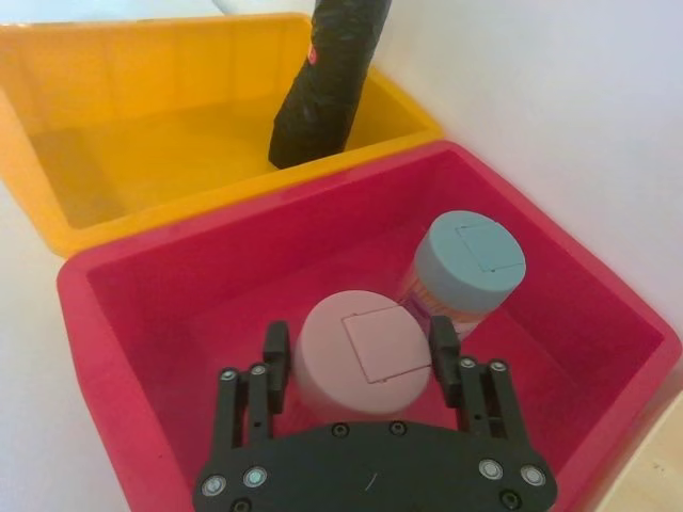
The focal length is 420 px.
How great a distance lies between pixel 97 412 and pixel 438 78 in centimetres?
27.1

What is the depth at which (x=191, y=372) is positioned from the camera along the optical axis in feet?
0.684

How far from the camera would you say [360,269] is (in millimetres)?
267

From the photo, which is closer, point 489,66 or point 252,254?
point 252,254

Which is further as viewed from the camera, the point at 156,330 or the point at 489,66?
the point at 489,66

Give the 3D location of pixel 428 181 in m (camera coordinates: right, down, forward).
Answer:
(0.056, -0.049, 0.278)

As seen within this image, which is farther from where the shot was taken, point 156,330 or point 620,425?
point 156,330

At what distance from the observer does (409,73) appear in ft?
0.994

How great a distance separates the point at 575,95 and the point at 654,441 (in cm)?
19.6

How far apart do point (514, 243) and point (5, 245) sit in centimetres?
27.2

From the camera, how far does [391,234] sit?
0.290 m

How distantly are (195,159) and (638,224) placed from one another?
0.925ft

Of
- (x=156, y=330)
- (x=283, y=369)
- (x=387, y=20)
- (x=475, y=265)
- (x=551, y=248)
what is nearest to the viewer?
(x=283, y=369)

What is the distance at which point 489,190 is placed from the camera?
0.256m

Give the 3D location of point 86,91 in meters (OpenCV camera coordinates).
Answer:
(-0.174, -0.112, 0.282)

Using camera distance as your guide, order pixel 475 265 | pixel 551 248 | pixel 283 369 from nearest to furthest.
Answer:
1. pixel 283 369
2. pixel 475 265
3. pixel 551 248

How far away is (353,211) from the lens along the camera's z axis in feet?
0.811

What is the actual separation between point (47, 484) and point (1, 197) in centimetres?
17.1

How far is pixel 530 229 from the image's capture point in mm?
243

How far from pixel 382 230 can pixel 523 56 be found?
0.433ft

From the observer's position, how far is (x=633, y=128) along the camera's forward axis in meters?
0.208

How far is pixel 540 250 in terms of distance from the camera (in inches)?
9.52

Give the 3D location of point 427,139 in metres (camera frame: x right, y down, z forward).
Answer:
(0.054, -0.075, 0.269)
